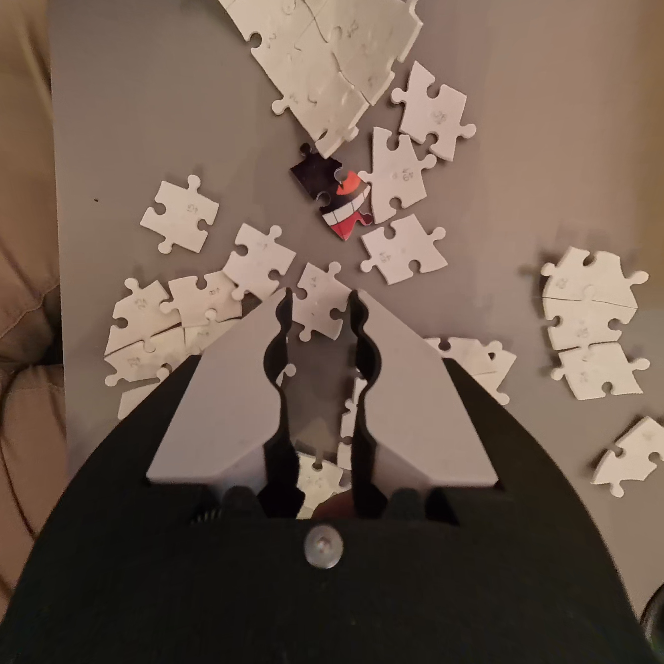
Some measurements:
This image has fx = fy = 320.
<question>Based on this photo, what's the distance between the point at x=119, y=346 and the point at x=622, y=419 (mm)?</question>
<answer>247 mm</answer>
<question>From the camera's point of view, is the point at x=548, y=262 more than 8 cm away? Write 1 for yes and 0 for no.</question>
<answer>1</answer>
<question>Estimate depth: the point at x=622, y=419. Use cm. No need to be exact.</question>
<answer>16 cm</answer>
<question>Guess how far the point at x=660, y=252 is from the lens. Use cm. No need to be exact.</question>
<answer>15 cm</answer>
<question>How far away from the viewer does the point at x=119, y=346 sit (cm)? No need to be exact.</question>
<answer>15 cm</answer>
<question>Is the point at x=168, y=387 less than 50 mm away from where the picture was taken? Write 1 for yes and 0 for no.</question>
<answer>0</answer>
